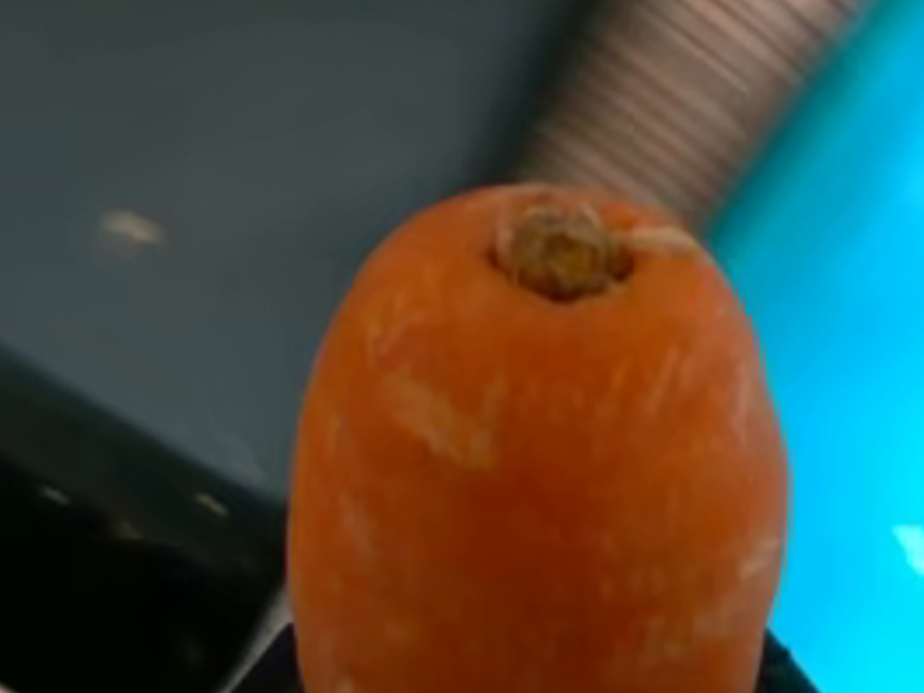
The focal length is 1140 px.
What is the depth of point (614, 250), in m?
0.077
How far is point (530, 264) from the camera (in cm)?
7.5
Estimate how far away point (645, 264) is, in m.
0.076
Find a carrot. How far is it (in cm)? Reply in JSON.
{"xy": [540, 453], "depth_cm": 6.8}
